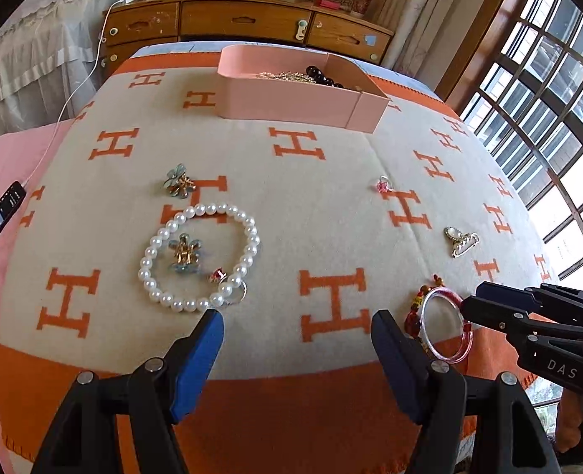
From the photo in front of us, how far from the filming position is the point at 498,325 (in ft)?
0.401

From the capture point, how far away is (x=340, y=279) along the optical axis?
160 mm

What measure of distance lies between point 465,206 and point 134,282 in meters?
0.318

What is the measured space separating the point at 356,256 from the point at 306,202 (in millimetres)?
54

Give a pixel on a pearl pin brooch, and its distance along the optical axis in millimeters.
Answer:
[460, 242], 200 millimeters

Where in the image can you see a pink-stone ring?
(384, 183)

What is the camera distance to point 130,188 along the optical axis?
0.164 metres

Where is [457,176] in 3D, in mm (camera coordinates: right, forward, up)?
(213, 275, 80)

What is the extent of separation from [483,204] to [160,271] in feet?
1.148

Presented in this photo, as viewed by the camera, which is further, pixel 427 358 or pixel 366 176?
pixel 366 176

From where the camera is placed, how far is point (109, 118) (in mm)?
205

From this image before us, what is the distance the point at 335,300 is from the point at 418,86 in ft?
1.917

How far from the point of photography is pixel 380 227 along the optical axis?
0.630 ft

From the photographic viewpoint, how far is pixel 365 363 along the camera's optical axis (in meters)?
0.133

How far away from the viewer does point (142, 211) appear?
15.6cm

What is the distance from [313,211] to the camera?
186 mm

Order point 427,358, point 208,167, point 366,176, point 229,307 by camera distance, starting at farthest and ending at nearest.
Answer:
point 366,176
point 208,167
point 229,307
point 427,358

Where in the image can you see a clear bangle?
(442, 324)

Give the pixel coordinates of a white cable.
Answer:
(55, 129)

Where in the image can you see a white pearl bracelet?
[157, 253]

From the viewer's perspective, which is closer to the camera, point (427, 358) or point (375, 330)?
point (427, 358)

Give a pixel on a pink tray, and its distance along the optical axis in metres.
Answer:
(287, 101), 0.223 metres

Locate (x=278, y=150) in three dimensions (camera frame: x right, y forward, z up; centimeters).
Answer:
(-1.2, 21.5, 7.5)
